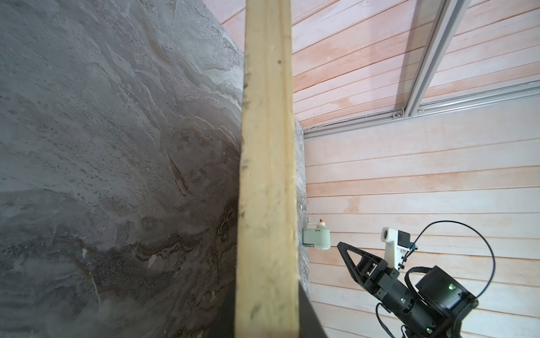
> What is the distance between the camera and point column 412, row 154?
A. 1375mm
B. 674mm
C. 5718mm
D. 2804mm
B
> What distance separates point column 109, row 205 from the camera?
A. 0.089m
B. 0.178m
B
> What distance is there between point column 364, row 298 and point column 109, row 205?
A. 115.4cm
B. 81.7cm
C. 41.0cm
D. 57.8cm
B
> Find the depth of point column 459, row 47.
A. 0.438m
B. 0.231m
A
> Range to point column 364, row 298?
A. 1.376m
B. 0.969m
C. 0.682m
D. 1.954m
C
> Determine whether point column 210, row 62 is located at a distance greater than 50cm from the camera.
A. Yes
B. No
B
